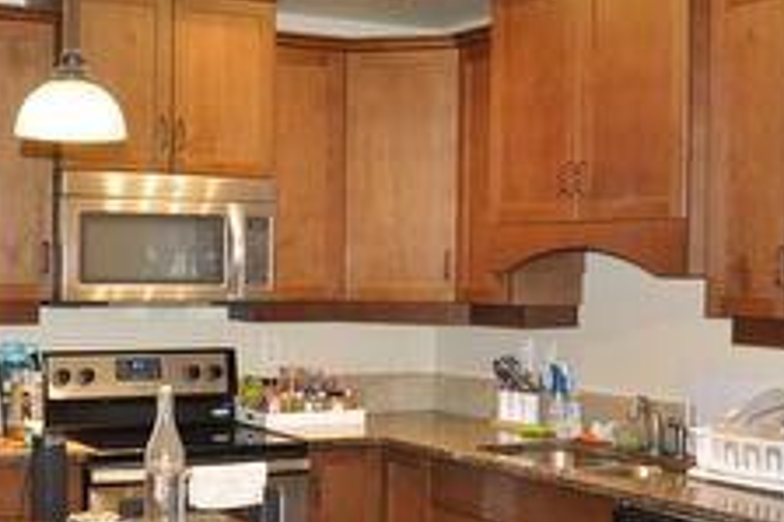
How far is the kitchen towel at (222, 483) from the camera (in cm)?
306.6
